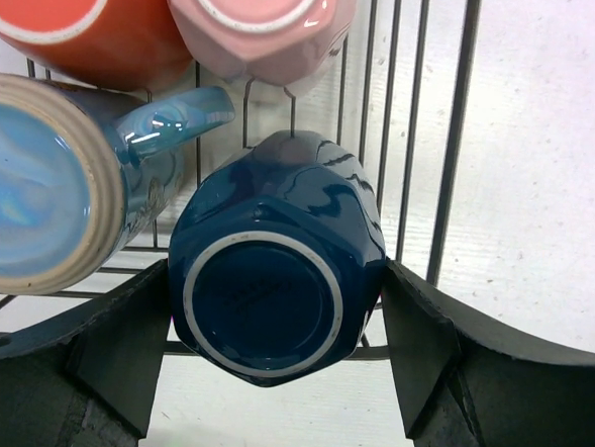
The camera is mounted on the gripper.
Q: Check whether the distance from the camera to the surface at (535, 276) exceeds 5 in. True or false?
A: True
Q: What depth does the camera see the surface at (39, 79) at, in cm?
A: Roughly 14.4 cm from the viewpoint.
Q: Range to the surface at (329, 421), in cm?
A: Approximately 33.4 cm.
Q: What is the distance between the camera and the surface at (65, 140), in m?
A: The depth is 0.136 m.
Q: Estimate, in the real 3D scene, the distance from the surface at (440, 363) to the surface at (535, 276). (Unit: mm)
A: Just about 272 mm.
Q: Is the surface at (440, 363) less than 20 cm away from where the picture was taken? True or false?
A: True
